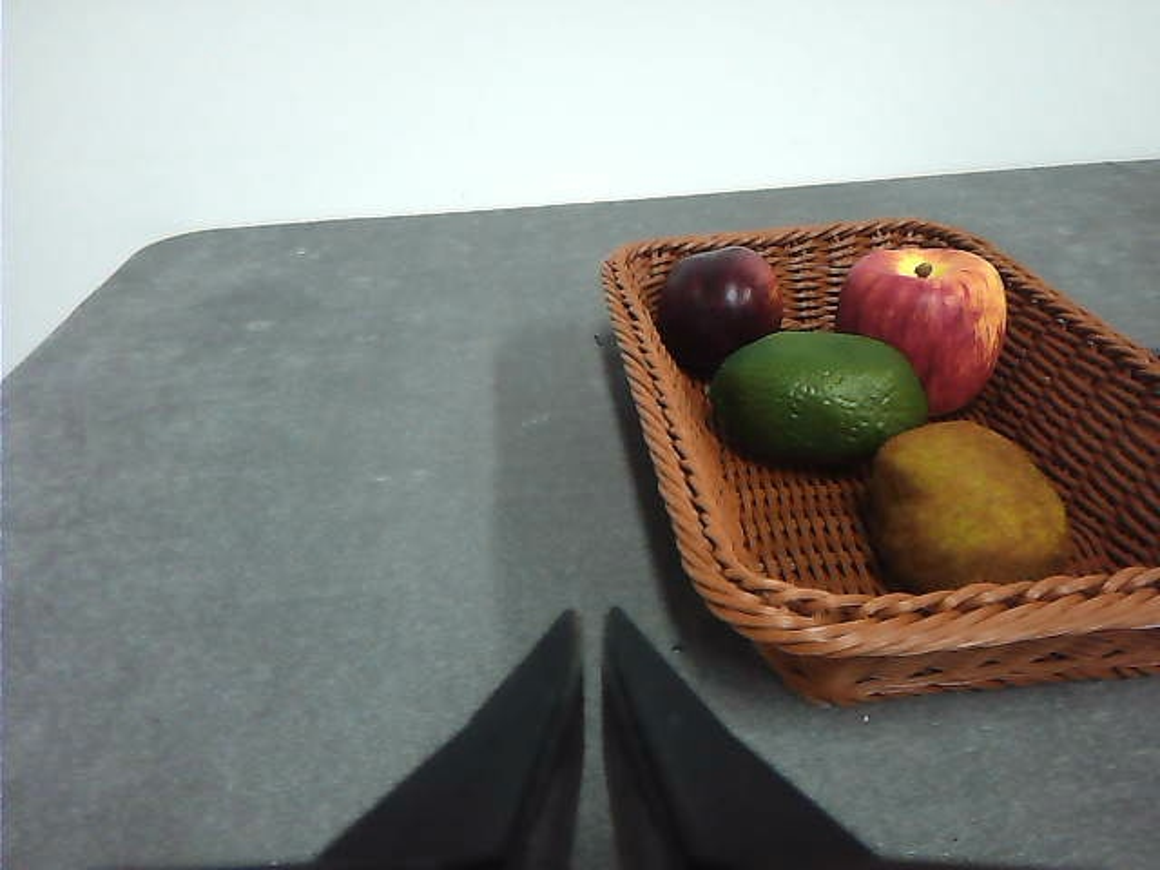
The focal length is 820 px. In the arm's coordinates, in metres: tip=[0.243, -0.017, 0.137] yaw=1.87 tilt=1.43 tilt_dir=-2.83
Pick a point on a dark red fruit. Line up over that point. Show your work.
Dark red fruit: at (720, 301)
Where the gripper would land: below the picture
Offset right in the picture ≈ 0.055 m
Offset up in the picture ≈ 0.270 m
Picture right, in the arm's axes = (cos(yaw), sin(yaw)) = (cos(1.87), sin(1.87)) = (-0.295, 0.956)
Picture up, in the arm's axes = (-sin(yaw), cos(yaw)) = (-0.956, -0.295)
Move = offset right × picture right + offset up × picture up = 0.055 × (-0.295, 0.956) + 0.270 × (-0.956, -0.295) = (-0.274, -0.027) m
New position = tip + move = (0.243, -0.017) + (-0.274, -0.027) = (-0.031, -0.044) m
Distance to move = √((-0.274)² + (-0.027)²) = 0.275 m
Already lined up (within 0.02 m)? 0.275 ≥ 0.02, so no
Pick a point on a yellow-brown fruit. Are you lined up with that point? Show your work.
Yellow-brown fruit: at (961, 506)
Where the gripper would land: below the picture
Offset right in the picture ≈ 0.108 m
Offset up in the picture ≈ 0.119 m
Picture right, in the arm's axes = (cos(yaw), sin(yaw)) = (cos(1.87), sin(1.87)) = (-0.295, 0.956)
Picture up, in the arm's axes = (-sin(yaw), cos(yaw)) = (-0.956, -0.295)
Move = offset right × picture right + offset up × picture up = 0.108 × (-0.295, 0.956) + 0.119 × (-0.956, -0.295) = (-0.146, 0.068) m
New position = tip + move = (0.243, -0.017) + (-0.146, 0.068) = (0.097, 0.051) m
Distance to move = √((-0.146)² + 0.068²) = 0.161 m
Lined up (within 0.02 m)? 0.161 ≥ 0.02, so no
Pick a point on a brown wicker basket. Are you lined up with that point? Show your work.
Brown wicker basket: at (798, 600)
Where the gripper would land: below the picture
Offset right in the picture ≈ 0.047 m
Offset up in the picture ≈ 0.069 m
Picture right, in the arm's axes = (cos(yaw), sin(yaw)) = (cos(1.87), sin(1.87)) = (-0.295, 0.956)
Picture up, in the arm's axes = (-sin(yaw), cos(yaw)) = (-0.956, -0.295)
Move = offset right × picture right + offset up × picture up = 0.047 × (-0.295, 0.956) + 0.069 × (-0.956, -0.295) = (-0.080, 0.025) m
New position = tip + move = (0.243, -0.017) + (-0.080, 0.025) = (0.163, 0.008) m
Distance to move = √((-0.080)² + 0.025²) = 0.084 m
Lined up (within 0.02 m)? 0.084 ≥ 0.02, so no
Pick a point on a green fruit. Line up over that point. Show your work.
Green fruit: at (816, 392)
Where the gripper would land: below the picture
Offset right in the picture ≈ 0.080 m
Offset up in the picture ≈ 0.188 m
Picture right, in the arm's axes = (cos(yaw), sin(yaw)) = (cos(1.87), sin(1.87)) = (-0.295, 0.956)
Picture up, in the arm's axes = (-sin(yaw), cos(yaw)) = (-0.956, -0.295)
Move = offset right × picture right + offset up × picture up = 0.080 × (-0.295, 0.956) + 0.188 × (-0.956, -0.295) = (-0.203, 0.021) m
New position = tip + move = (0.243, -0.017) + (-0.203, 0.021) = (0.040, 0.004) m
Distance to move = √((-0.203)² + 0.021²) = 0.204 m
Already lined up (within 0.02 m)? 0.204 ≥ 0.02, so no
